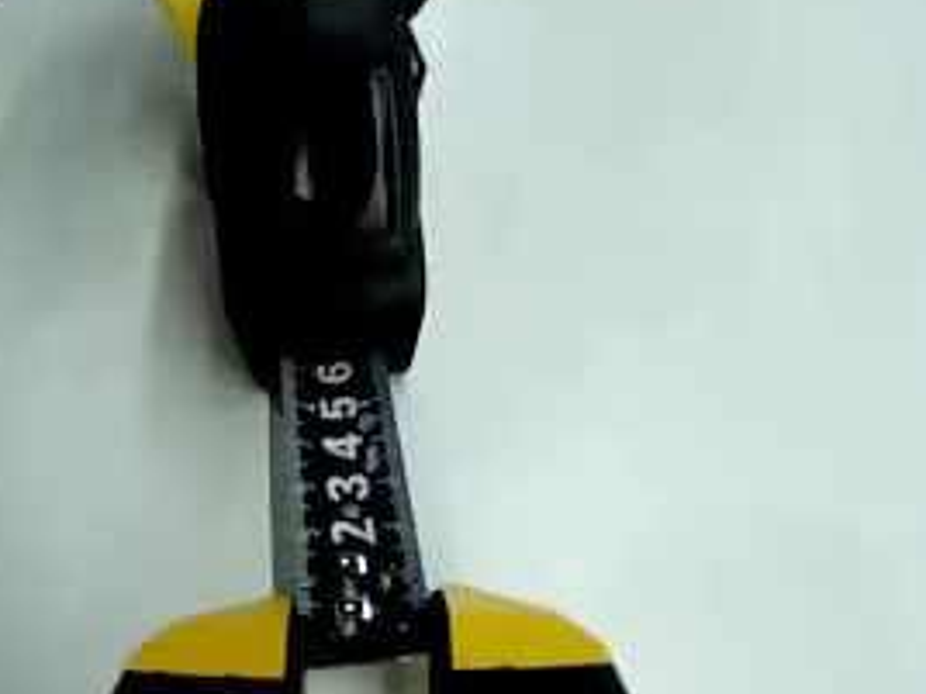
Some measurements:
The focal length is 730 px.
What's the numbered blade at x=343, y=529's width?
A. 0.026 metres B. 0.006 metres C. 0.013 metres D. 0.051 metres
A.
